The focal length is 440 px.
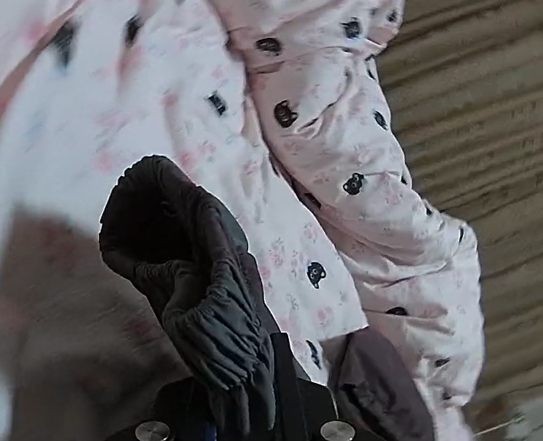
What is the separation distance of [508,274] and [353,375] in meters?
2.07

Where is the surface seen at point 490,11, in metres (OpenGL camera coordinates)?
(1.173, 1.098, -1.913)

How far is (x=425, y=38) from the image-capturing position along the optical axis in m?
2.03

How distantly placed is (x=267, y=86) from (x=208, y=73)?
11.4 cm

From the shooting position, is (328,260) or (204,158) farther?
(328,260)

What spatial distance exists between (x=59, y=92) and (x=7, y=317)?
0.09 meters

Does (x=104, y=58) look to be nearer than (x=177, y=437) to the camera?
No

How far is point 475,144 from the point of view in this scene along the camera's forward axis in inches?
80.93

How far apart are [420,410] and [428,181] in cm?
183.4

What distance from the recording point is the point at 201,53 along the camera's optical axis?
0.41 meters

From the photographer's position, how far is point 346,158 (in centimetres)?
52.9

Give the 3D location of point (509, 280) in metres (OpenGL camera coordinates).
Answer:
(1.287, -0.312, -2.098)

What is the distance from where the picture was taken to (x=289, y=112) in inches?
20.09

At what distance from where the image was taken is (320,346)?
1.474 ft

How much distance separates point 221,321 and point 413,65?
227.1 centimetres

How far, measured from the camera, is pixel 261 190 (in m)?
0.43

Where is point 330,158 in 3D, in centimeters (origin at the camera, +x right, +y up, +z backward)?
(7.2, 7.6, -52.6)

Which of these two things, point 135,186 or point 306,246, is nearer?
point 135,186

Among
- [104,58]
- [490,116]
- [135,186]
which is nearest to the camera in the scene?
[135,186]

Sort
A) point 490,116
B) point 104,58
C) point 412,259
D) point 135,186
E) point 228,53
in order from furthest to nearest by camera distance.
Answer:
point 490,116 > point 412,259 > point 228,53 > point 104,58 > point 135,186

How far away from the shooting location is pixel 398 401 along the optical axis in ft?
1.46

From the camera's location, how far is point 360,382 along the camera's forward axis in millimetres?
417

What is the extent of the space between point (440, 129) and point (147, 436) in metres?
2.26
